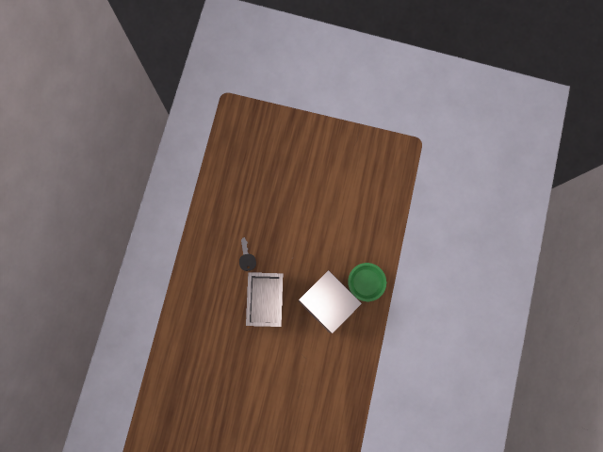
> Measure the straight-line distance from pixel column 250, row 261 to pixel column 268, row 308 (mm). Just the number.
73
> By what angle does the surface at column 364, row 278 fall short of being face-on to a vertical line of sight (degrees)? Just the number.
0
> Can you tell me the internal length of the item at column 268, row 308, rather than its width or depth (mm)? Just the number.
63
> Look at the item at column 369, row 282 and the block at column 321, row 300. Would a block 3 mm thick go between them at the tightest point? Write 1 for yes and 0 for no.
1
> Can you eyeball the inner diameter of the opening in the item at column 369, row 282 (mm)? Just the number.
48
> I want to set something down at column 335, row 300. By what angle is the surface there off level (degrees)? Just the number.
0
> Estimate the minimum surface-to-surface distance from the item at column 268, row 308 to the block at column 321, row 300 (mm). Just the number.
23
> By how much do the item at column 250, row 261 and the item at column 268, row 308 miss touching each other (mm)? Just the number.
6
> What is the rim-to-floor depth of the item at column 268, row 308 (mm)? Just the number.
36
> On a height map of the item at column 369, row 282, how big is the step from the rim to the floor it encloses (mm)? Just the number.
8
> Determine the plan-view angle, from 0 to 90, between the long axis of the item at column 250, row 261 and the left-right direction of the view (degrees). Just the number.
80
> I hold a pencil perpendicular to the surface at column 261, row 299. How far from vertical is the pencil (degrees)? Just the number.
0
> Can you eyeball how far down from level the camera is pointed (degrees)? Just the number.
80
